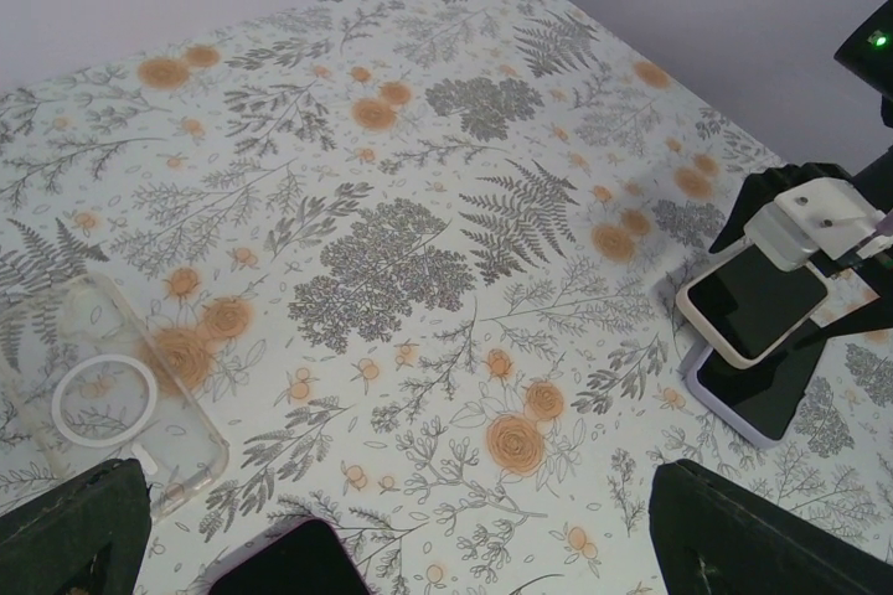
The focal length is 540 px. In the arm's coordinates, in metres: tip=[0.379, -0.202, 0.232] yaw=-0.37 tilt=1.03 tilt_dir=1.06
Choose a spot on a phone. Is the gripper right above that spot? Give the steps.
Phone: pixel (748, 303)
Going straight down, the gripper lands at: (306, 592)
Offset right in the picture ≈ 0.333 m
Offset up in the picture ≈ 0.206 m
Picture right, in the arm's axes = (cos(yaw), sin(yaw)) = (cos(-0.37), sin(-0.37)) = (0.932, -0.362)
Picture up, in the arm's axes = (-sin(yaw), cos(yaw)) = (0.362, 0.932)
Move = offset right * picture right + offset up * picture up = 0.333 * (0.932, -0.362) + 0.206 * (0.362, 0.932) = (0.385, 0.071) m
New position = tip + move = (0.379, -0.202) + (0.385, 0.071) = (0.764, -0.131) m
Length of the move = sqrt(0.385^2 + 0.071^2) = 0.391 m
Lined up (within 0.02 m)? 0.391 >= 0.02, so no
